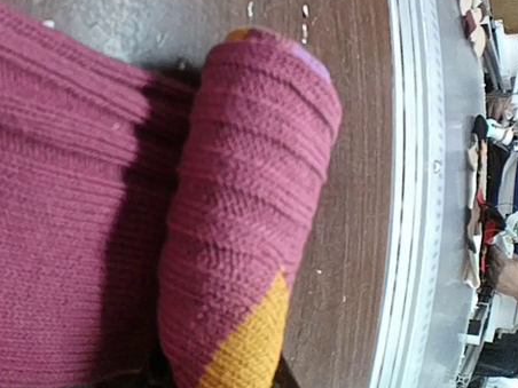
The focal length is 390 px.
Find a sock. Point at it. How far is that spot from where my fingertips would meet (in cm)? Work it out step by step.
Where the fingertips would meet: at (216, 343), depth ≈ 9.3 cm
Sock: at (266, 113), depth ≈ 7.4 cm
Ahead = object depth - fingertip depth = 7.4 - 9.3 = -1.9 cm
Right of the fingertips ≈ 0.9 cm
Down from the fingertips ≈ -5.9 cm
Straight-line distance = √(ahead² + right² + down²) = √((-1.9)² + 0.9² + (-5.9)²) = 6.3 cm
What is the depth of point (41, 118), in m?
0.065
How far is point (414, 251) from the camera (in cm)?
24.5
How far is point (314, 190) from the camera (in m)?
0.079
